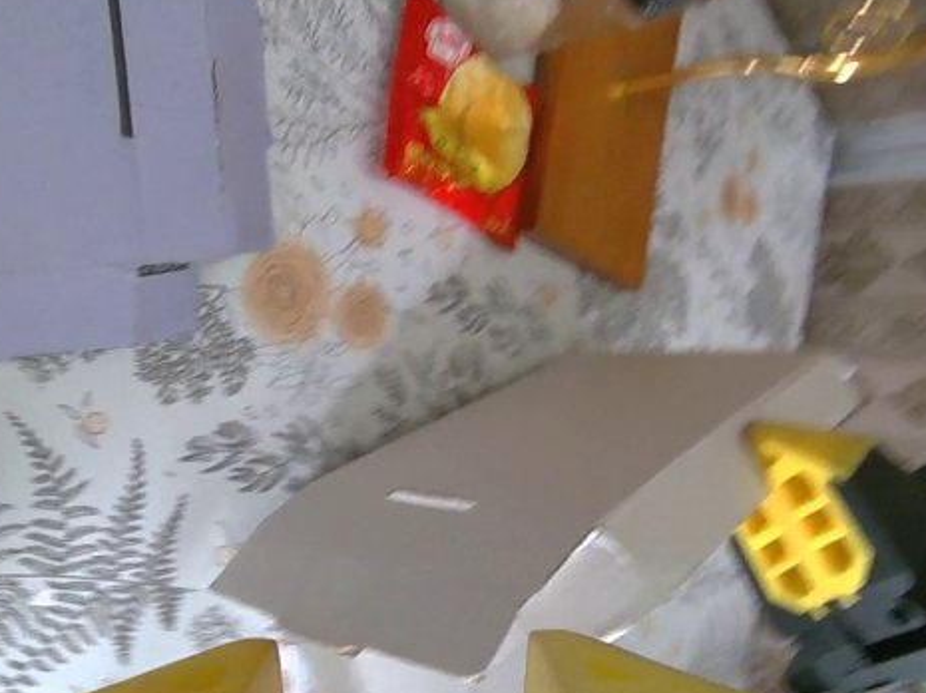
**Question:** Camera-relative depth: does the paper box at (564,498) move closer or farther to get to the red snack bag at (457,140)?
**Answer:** farther

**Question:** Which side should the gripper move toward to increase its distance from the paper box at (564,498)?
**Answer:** left

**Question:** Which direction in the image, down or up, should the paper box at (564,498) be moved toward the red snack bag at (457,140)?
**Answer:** up

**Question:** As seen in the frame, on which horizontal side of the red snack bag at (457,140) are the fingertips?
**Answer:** left

